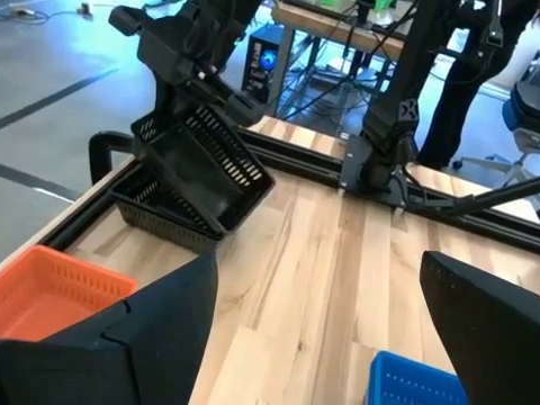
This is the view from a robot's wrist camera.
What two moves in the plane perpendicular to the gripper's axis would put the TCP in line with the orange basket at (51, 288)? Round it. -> Go 24 centimetres to the left and 14 centimetres down.
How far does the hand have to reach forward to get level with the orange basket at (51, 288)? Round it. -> 21 centimetres or so.
